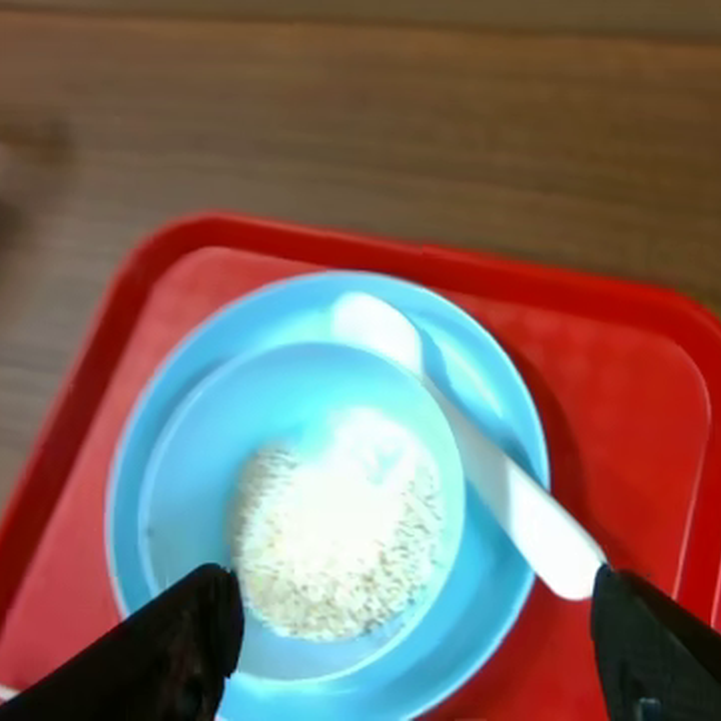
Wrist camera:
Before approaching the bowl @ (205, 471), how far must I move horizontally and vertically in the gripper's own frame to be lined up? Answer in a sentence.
It's 8.7 centimeters left and 8.1 centimeters down in the gripper's frame.
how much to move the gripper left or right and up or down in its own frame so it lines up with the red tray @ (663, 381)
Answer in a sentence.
Move 9.9 centimeters right and 4.6 centimeters down.
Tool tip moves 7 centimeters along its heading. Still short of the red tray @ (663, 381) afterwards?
yes
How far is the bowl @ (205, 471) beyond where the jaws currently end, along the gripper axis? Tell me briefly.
Around 15.0 centimeters forward.
